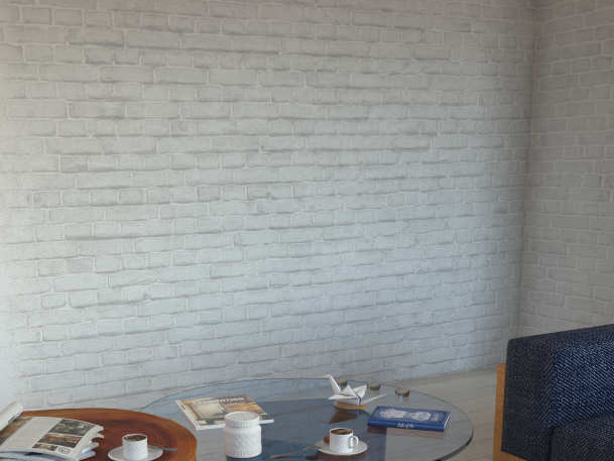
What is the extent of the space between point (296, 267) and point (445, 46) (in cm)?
142

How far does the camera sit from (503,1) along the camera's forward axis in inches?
200

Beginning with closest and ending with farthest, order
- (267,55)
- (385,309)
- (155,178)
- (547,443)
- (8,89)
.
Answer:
(547,443)
(8,89)
(155,178)
(267,55)
(385,309)

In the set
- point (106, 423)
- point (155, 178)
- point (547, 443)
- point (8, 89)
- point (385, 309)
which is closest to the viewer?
point (106, 423)

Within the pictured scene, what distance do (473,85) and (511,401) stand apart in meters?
2.49

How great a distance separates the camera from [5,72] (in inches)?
144

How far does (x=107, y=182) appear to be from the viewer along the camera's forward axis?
3.91 m

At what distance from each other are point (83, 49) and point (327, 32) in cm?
124

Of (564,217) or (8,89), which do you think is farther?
(564,217)

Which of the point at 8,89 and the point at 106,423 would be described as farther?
the point at 8,89

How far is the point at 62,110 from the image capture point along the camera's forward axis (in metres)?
3.78

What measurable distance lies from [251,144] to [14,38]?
1.18m

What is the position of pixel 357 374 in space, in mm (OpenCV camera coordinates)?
(274, 776, 4726)

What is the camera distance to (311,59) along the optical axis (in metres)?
4.44

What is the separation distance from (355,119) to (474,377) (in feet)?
5.22

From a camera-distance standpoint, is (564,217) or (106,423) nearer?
(106,423)

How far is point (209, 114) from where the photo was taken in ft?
13.7

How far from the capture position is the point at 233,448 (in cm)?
237

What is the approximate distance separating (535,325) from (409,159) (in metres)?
1.29

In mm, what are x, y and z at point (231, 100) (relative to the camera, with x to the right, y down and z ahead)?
(-357, -596, 4220)

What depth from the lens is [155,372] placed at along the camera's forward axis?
4079 mm

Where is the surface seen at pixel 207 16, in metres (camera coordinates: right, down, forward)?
(-0.46, -0.95, 4.13)

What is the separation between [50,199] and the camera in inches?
148
